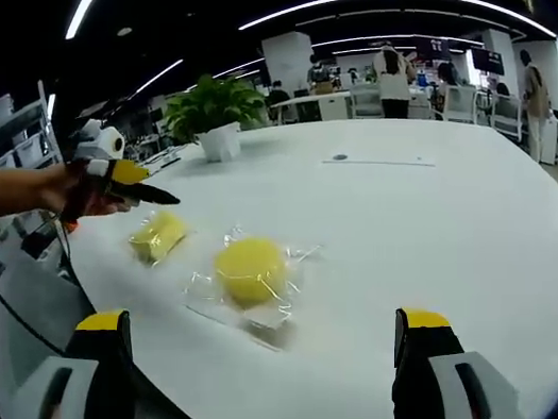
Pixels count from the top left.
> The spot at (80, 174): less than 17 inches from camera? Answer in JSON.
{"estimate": true}
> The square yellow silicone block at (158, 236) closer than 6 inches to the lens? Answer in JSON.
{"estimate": false}
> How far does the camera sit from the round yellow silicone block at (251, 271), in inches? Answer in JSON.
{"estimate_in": 9.0}
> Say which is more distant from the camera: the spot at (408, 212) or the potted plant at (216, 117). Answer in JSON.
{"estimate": "potted plant at (216, 117)"}
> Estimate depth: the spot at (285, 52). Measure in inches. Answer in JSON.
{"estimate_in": 186.3}
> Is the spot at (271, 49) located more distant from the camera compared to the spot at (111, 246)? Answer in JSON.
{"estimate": true}
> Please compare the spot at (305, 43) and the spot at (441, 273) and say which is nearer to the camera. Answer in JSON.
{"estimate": "spot at (441, 273)"}
